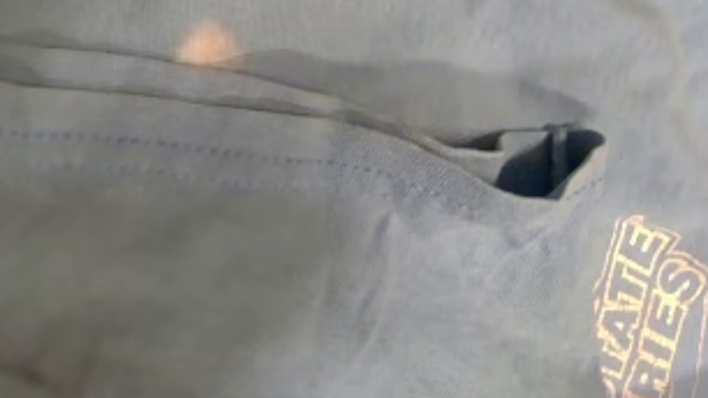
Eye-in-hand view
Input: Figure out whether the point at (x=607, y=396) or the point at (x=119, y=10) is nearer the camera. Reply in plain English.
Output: The point at (x=119, y=10) sits closer.
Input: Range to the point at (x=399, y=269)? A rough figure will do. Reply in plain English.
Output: 19 centimeters, roughly.
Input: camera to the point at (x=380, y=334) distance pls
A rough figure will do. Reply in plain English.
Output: About 19 centimeters.
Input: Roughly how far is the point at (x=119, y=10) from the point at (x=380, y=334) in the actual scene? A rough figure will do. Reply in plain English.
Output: Close to 10 centimeters.
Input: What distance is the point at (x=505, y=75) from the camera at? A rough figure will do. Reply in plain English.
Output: Looks like 18 centimeters.
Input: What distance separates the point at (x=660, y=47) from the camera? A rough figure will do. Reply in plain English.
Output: Estimated at 20 centimeters.
